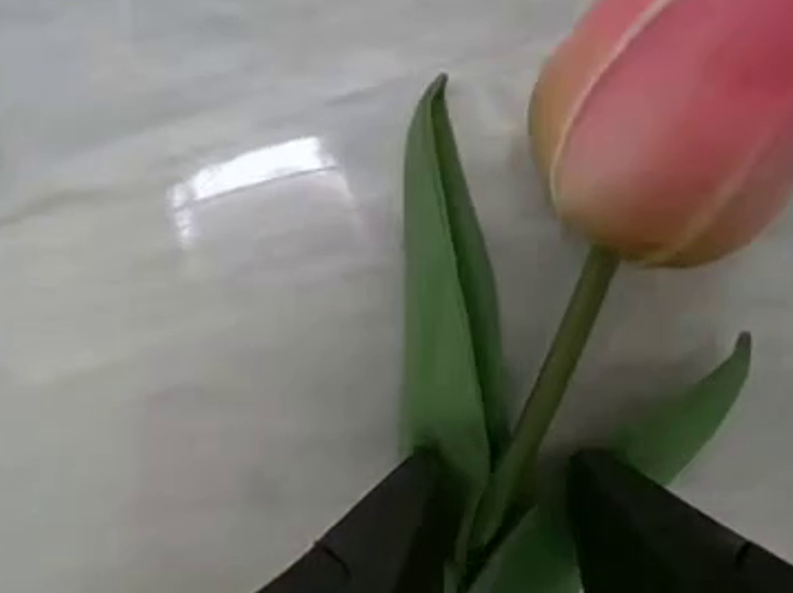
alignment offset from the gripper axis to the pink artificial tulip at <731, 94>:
Right 2 centimeters, then up 6 centimeters
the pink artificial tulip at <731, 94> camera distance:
8 centimeters
